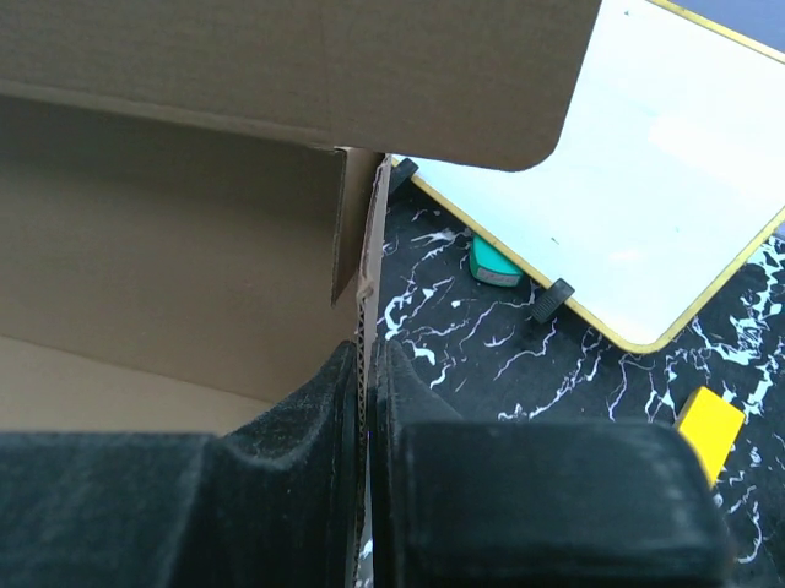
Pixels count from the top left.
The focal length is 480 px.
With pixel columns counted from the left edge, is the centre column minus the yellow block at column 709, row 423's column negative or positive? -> Negative
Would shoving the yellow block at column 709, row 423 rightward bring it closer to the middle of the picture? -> No
